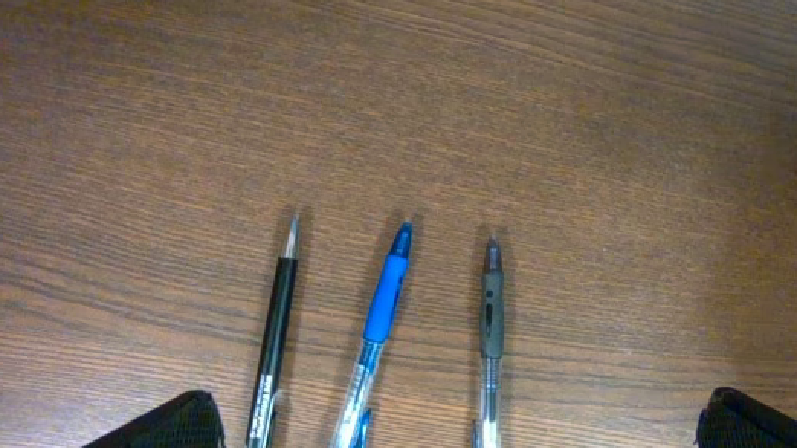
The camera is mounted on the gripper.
Turned upside down, would this picture show the blue pen @ (367, 366) on the gripper's left? No
If the arm must grab whichever item is horizontally nearer the right edge of the image, which does it take, the black pen @ (274, 366) or the grey pen @ (490, 376)? The grey pen
Dragging a cursor across the photo from the right edge to the left edge, which would it pass first, the grey pen @ (490, 376) or the blue pen @ (367, 366)? The grey pen
